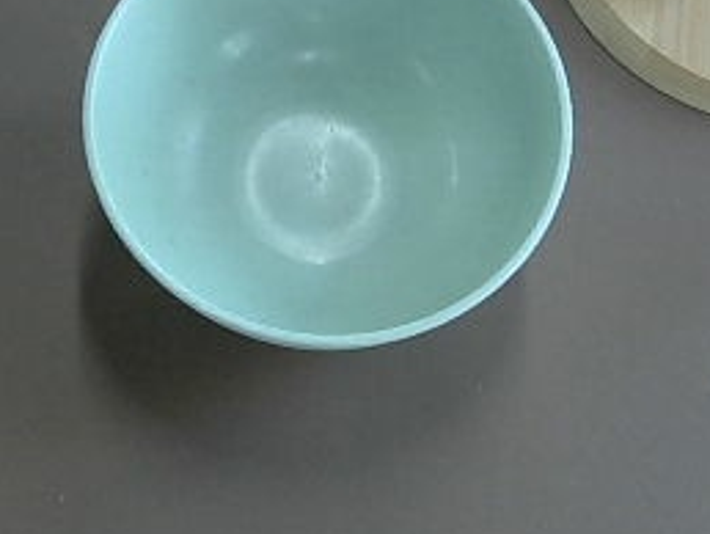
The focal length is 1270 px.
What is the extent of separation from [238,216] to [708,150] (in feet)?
0.506

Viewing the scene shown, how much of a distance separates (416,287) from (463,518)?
2.77 inches

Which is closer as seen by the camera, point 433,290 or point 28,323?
point 433,290

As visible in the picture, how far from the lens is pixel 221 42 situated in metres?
0.380

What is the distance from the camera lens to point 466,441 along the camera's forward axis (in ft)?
1.254

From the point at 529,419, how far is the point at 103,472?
0.416 ft

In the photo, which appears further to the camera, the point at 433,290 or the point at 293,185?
the point at 293,185

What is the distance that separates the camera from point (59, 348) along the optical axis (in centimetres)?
38.0

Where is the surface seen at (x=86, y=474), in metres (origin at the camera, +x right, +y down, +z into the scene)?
(-0.078, 0.060, 0.370)

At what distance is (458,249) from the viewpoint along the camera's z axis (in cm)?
36.4

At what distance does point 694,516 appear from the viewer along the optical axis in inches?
15.03

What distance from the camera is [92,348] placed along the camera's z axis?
14.98 inches

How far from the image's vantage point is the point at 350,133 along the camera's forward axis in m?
0.394

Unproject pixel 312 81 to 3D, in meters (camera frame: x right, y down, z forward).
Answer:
(-0.013, -0.058, 0.393)

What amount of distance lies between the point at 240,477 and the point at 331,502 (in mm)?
27

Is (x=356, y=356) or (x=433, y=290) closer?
(x=433, y=290)

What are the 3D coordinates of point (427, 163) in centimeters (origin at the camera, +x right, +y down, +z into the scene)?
(2.2, -3.1, 38.7)

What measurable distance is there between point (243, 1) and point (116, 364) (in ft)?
0.379

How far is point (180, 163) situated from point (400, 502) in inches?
4.66

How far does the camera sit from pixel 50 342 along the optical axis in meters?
0.380

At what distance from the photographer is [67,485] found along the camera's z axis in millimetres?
368
